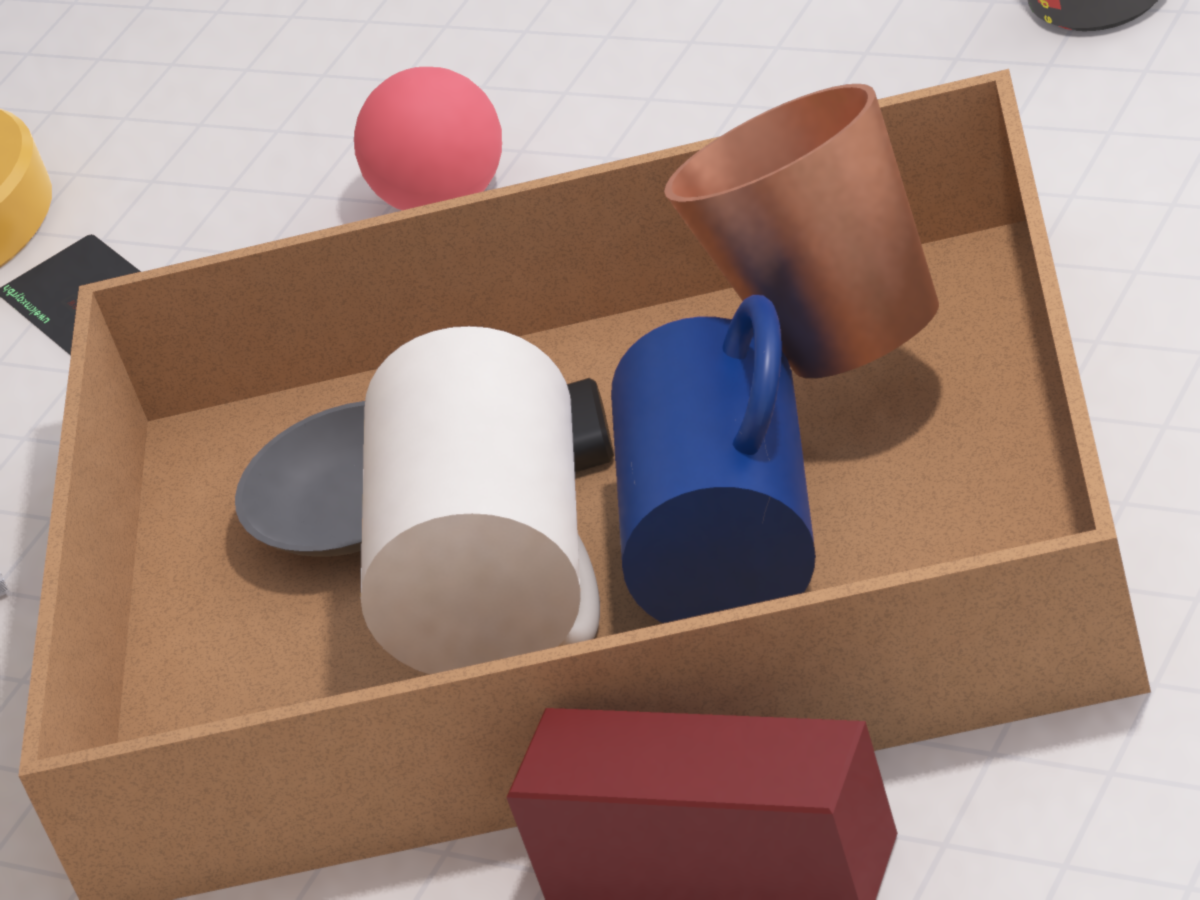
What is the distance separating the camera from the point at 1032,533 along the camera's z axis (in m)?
1.396

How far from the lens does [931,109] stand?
4.961 feet

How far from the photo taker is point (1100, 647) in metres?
1.305

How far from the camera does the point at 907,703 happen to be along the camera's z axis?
4.325ft

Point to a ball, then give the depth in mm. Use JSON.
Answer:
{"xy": [427, 138], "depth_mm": 1621}

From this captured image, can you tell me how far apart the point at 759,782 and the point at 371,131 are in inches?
19.07

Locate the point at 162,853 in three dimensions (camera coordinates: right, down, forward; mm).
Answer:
(-160, 148, 1350)

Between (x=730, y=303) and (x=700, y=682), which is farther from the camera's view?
(x=730, y=303)

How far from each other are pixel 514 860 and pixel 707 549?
13.6 cm

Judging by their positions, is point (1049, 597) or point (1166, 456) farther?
point (1166, 456)

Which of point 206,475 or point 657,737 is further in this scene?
point 206,475

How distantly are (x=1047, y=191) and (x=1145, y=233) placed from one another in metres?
0.057

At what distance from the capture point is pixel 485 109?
1639mm

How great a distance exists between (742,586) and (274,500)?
0.763ft

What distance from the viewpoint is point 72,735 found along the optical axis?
4.525 feet

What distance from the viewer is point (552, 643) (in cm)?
135.4

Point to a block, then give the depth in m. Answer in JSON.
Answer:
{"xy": [702, 807], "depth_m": 1.249}

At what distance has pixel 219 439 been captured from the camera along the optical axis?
5.163 feet

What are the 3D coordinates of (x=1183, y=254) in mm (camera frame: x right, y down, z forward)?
(239, -80, 1509)
